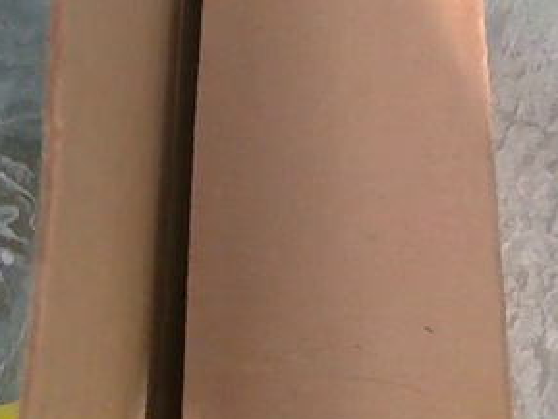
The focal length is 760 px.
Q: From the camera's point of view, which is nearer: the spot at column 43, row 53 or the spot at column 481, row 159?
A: the spot at column 481, row 159
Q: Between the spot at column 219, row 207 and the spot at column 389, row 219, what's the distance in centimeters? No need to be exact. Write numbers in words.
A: two centimetres
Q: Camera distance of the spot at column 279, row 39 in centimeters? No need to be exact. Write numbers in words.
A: nine centimetres
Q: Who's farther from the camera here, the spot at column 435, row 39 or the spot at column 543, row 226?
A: the spot at column 543, row 226
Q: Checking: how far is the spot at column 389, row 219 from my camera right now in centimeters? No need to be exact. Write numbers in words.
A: eight centimetres
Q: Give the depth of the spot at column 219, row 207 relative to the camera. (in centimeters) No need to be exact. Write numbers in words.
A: eight centimetres
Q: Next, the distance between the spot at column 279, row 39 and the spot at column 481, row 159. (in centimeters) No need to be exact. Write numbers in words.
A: three centimetres
